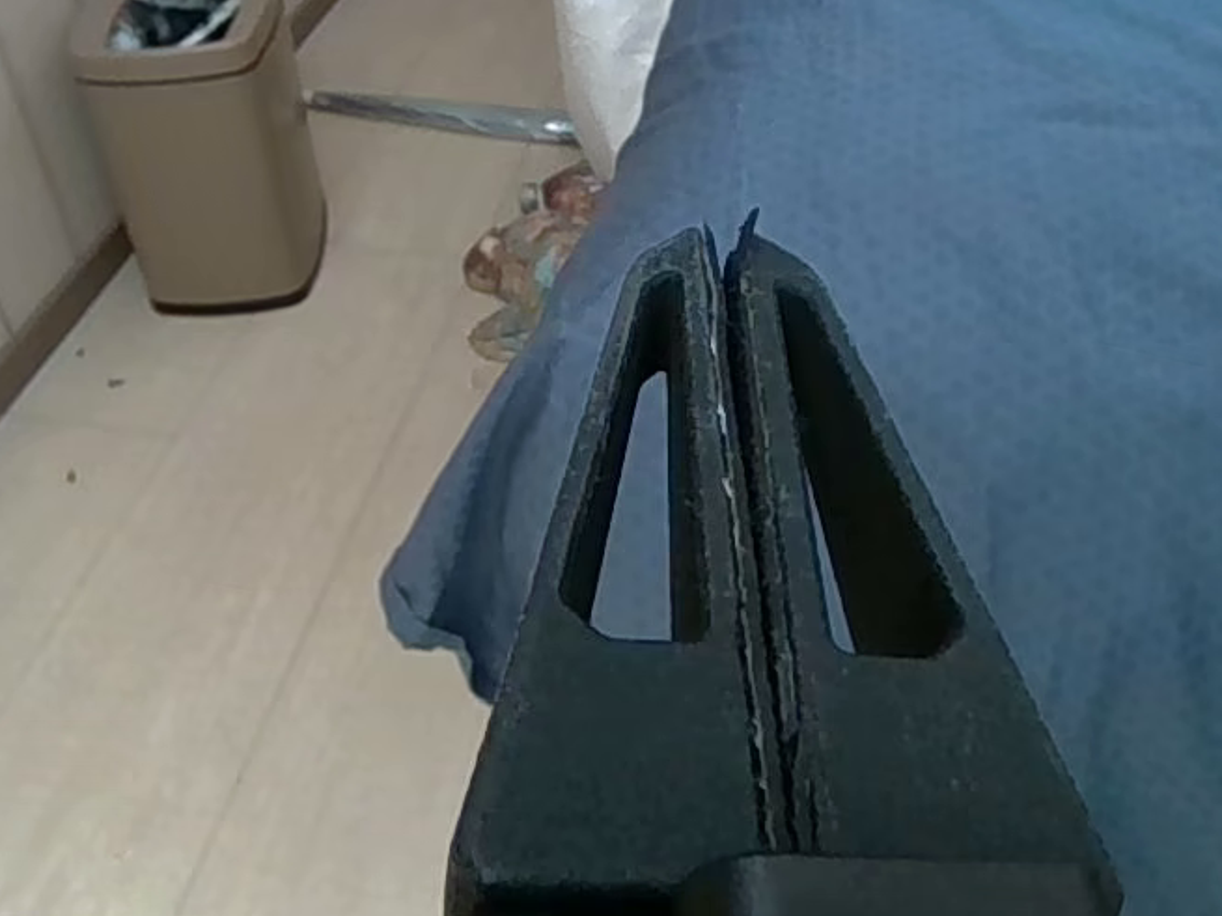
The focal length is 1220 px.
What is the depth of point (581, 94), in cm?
94.8
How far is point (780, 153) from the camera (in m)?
0.36
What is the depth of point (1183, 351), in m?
0.32
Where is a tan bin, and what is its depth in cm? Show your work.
Pixel: (191, 105)
Edge pixels: (103, 154), (304, 113)
Span in pixels = √((304 - 103)² + (154 - 113)²) = 205 px
Actual span ≈ 16.4 cm
Distance = focal length × actual span / span in pixels = 1220 × 16.4 / 205 = 97.6 cm
